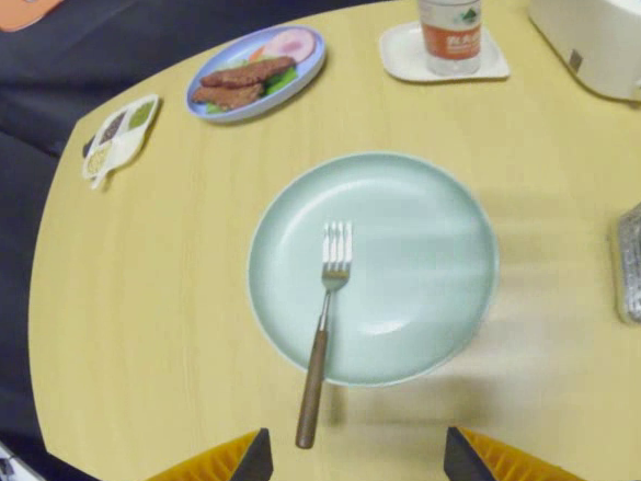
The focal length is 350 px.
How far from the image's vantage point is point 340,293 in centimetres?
29.0

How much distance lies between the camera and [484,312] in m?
0.230

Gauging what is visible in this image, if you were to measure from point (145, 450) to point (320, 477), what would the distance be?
22.1 centimetres

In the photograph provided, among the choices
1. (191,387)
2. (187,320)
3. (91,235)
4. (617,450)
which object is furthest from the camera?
(91,235)

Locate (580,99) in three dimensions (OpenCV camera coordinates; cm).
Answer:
(28.4, -20.1, 28.9)

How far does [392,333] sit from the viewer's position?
0.262m

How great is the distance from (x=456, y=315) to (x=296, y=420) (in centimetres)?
16.8

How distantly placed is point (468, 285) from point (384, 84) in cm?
28.4

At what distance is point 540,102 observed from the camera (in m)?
0.303

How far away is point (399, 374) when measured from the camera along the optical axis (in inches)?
9.36

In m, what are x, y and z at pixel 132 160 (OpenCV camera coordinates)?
(-0.299, -0.153, 0.489)

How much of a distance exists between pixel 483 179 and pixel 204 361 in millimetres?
328

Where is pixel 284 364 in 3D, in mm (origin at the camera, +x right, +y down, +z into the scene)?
(-33, 120, 285)

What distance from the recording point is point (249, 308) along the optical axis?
1.039 feet

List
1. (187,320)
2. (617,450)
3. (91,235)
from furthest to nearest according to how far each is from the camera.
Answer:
(91,235) > (187,320) > (617,450)

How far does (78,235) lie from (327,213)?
0.428 m

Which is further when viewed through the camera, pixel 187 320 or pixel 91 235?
pixel 91 235

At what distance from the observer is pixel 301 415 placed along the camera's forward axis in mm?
224

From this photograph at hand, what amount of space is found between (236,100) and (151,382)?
388 mm

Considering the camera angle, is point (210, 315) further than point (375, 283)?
Yes

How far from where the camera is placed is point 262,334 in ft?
0.992

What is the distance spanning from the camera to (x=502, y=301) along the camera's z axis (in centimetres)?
24.5

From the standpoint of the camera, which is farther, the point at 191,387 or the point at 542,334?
the point at 191,387
